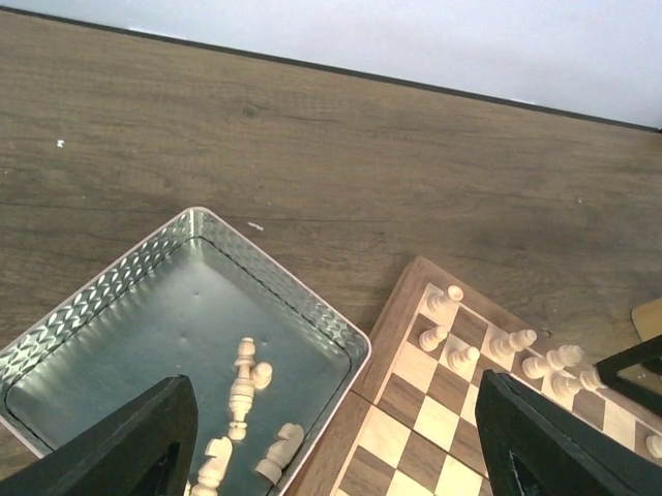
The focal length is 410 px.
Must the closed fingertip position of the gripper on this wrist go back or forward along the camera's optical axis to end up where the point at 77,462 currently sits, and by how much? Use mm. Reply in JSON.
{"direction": "back", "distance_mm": 38}

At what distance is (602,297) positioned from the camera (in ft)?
1.482

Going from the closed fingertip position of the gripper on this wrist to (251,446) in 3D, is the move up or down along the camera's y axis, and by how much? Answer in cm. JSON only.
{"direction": "down", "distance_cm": 9.8}

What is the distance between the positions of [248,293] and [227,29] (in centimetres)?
34.5

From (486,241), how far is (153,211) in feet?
1.102

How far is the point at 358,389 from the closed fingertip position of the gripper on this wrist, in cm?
21.0

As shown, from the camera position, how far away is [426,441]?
0.289 meters

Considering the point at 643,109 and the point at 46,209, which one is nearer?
the point at 46,209

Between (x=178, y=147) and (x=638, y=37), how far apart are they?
640 mm

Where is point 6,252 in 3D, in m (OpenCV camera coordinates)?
(-0.241, 0.001, 0.293)

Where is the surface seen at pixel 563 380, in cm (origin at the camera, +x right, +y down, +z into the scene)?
(19.9, 11.3, 35.0)

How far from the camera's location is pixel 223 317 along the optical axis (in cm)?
31.4

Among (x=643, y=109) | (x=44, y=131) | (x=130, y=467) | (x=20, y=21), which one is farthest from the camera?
(x=643, y=109)

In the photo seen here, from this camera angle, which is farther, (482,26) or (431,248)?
(482,26)

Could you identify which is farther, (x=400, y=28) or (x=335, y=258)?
(x=400, y=28)

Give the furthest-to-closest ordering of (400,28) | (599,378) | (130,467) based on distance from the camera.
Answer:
(400,28) > (599,378) > (130,467)

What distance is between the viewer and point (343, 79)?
0.512 meters

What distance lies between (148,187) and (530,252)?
1.313 ft

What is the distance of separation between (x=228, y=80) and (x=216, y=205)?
172 mm

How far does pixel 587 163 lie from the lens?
1.899ft

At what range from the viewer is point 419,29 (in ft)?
1.686

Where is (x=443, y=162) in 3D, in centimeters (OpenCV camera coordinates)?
(13.0, -10.7, 48.6)

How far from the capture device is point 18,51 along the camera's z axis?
1.266 ft

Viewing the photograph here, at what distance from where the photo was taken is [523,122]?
0.584m

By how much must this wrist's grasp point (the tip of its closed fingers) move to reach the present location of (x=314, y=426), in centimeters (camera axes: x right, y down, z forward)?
(-1.5, 8.6, 18.4)

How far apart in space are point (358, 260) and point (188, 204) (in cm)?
16.1

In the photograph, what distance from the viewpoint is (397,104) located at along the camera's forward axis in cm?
51.6
